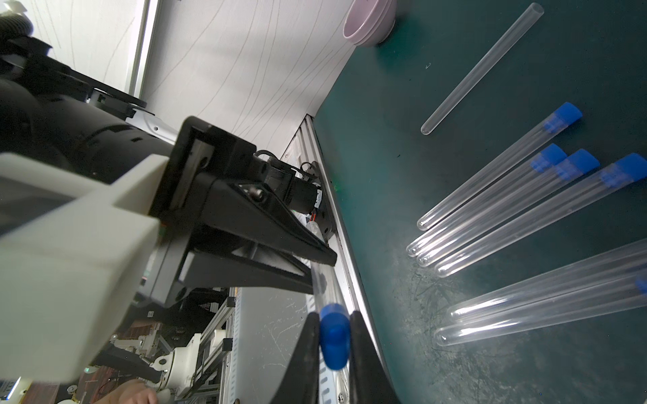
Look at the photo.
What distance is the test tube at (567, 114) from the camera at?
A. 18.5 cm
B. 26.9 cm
A. 18.5 cm
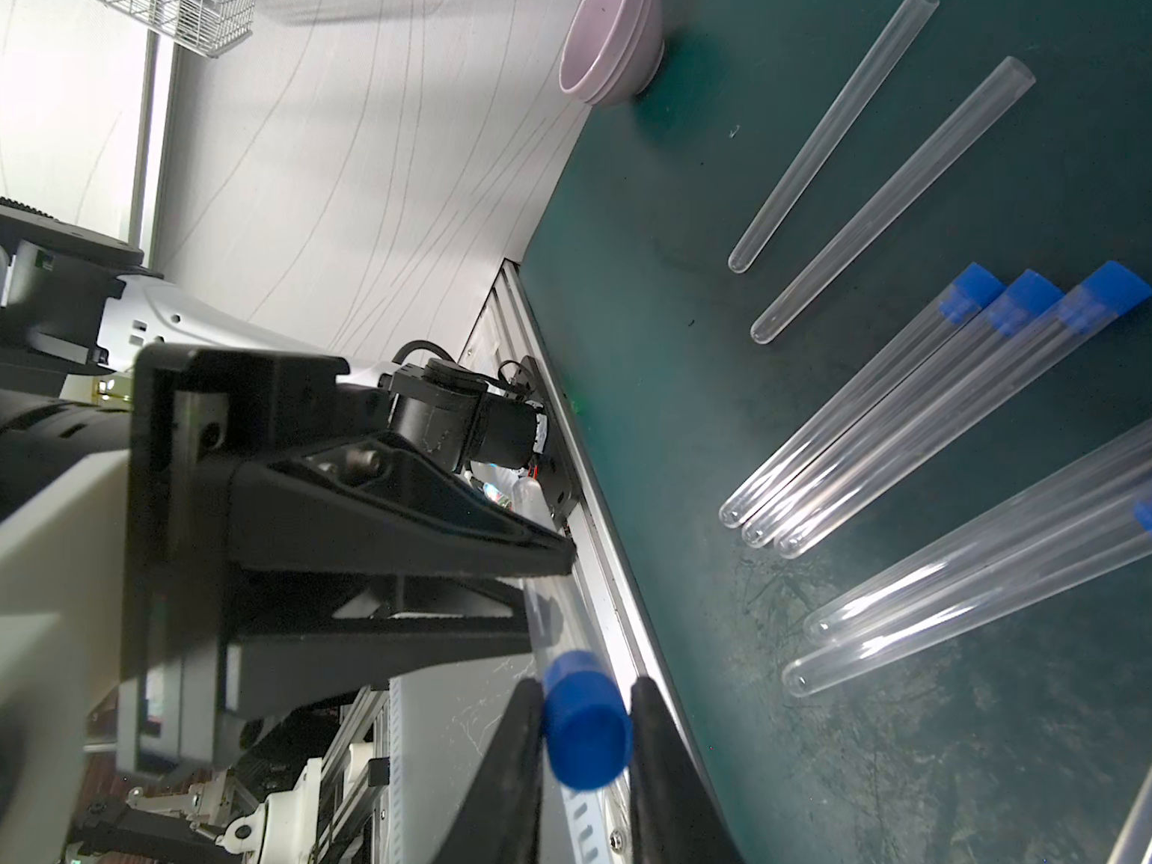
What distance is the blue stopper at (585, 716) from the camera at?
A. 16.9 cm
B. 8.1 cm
B. 8.1 cm
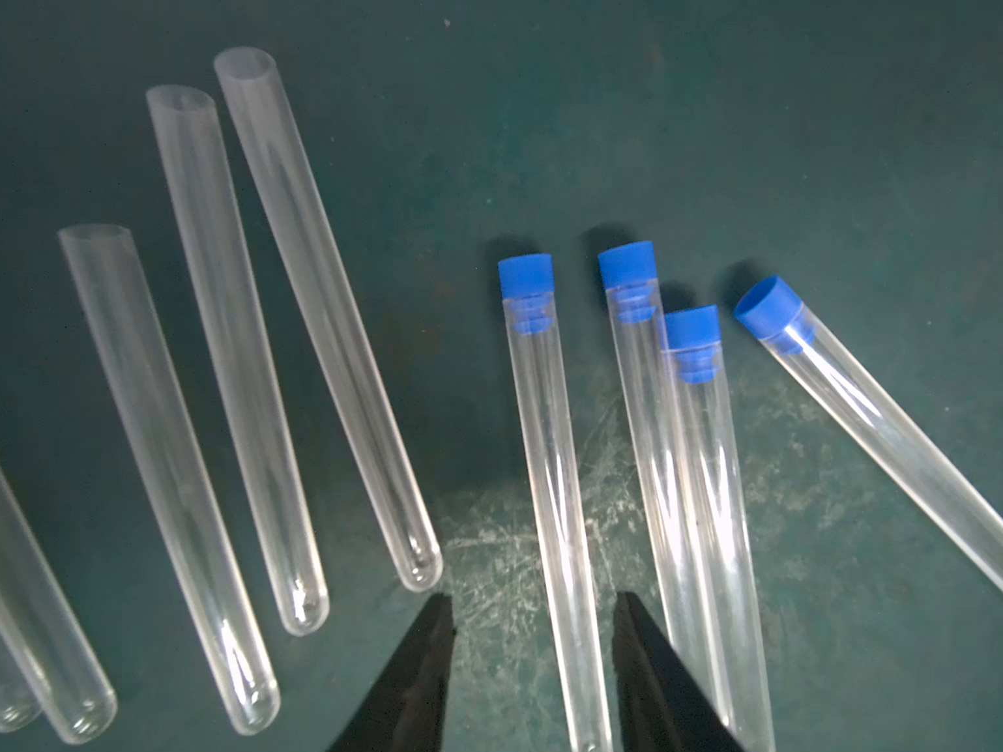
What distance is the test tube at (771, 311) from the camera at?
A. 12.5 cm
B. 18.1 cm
A. 12.5 cm
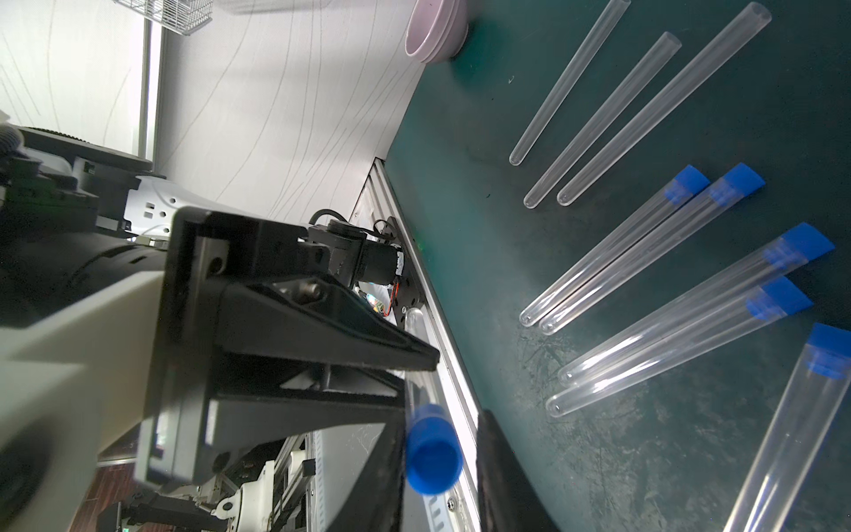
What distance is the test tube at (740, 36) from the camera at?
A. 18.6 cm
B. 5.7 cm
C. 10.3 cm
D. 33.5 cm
A. 18.6 cm
